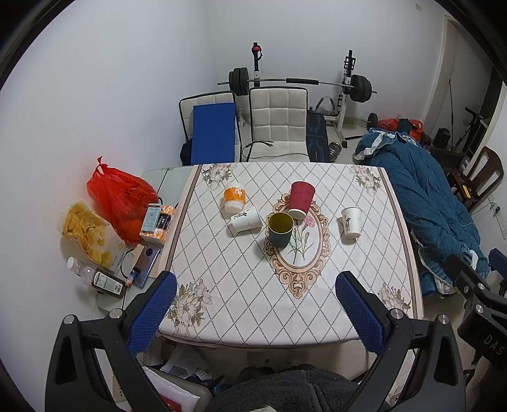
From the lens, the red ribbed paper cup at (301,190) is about 0.639 m away.
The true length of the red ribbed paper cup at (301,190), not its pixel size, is 0.134 m.
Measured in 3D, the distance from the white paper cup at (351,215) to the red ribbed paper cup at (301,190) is 0.187 m.
